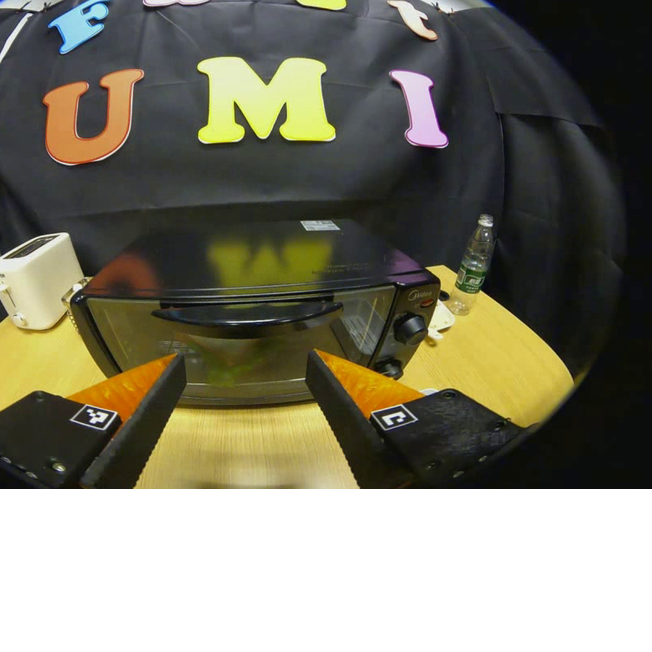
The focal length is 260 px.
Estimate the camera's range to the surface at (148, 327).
150 mm
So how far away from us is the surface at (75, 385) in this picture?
164 mm
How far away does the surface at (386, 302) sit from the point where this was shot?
203 mm
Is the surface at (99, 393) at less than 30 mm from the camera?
nope
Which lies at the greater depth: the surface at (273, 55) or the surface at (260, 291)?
the surface at (273, 55)
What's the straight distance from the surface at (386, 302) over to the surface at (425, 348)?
231 mm
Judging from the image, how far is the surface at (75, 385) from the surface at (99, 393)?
277 mm
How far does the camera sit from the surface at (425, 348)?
359 mm
